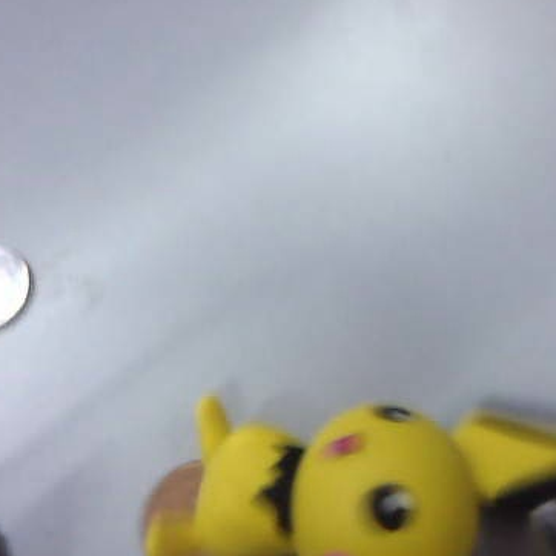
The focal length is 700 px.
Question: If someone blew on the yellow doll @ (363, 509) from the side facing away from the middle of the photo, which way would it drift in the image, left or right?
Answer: left

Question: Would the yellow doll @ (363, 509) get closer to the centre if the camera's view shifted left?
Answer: no

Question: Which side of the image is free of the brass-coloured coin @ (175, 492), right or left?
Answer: right

